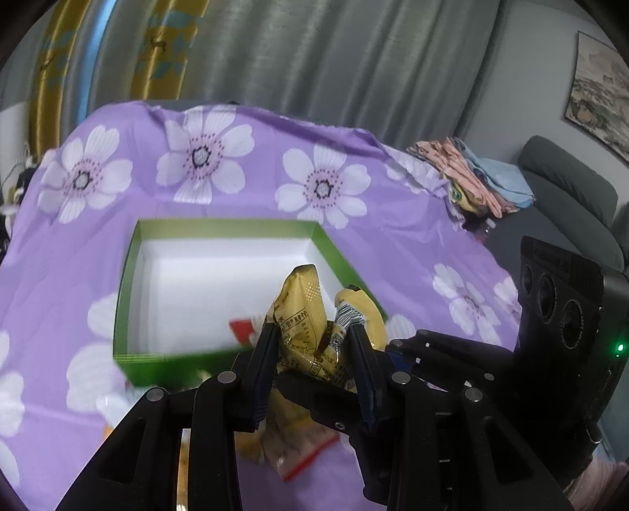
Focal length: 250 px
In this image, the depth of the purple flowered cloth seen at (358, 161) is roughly 0.601 m.
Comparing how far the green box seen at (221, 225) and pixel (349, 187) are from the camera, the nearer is the green box seen at (221, 225).
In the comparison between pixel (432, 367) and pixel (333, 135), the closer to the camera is pixel (432, 367).
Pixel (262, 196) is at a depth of 0.546 m.
